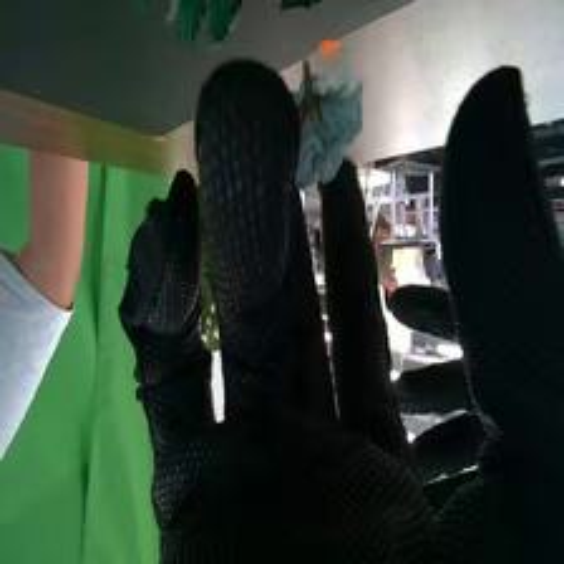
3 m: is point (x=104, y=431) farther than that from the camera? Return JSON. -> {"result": false}
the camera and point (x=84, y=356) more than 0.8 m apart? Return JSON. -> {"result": true}
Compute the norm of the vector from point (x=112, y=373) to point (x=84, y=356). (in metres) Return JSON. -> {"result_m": 0.12}
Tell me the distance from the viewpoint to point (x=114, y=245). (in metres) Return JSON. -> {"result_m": 1.38}
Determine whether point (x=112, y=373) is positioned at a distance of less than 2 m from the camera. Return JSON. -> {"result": true}
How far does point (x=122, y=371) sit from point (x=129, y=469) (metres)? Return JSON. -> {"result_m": 0.25}
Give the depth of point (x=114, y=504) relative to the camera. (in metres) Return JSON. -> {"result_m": 1.26}
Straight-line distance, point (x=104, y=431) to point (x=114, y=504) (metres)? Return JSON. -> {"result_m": 0.19}
